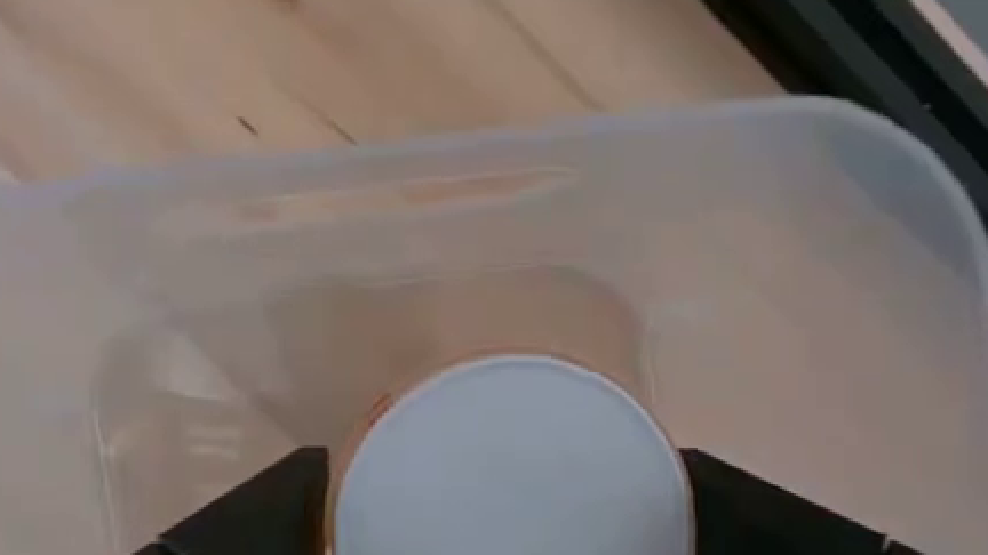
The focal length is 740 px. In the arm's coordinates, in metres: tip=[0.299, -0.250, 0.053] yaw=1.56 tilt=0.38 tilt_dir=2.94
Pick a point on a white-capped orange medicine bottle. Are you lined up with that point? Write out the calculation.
White-capped orange medicine bottle: pixel (508, 533)
Where the gripper would land: (511, 475)
Offset right in the picture ≈ -0.003 m
Offset up in the picture ≈ -0.004 m
Picture right, in the arm's axes = (cos(yaw), sin(yaw)) = (cos(1.56), sin(1.56)) = (0.011, 1.000)
Picture up, in the arm's axes = (-sin(yaw), cos(yaw)) = (-1.000, 0.011)
Move = offset right × picture right + offset up × picture up = -0.003 × (0.011, 1.000) + (-0.004) × (-1.000, 0.011) = (0.004, -0.003) m
Target = tip + move = (0.299, -0.250) + (0.004, -0.003) = (0.303, -0.253) m
Length of the move = √(0.004² + (-0.003)²) = 0.005 m
Lined up (within 0.02 m)? 0.005 < 0.02, so yes
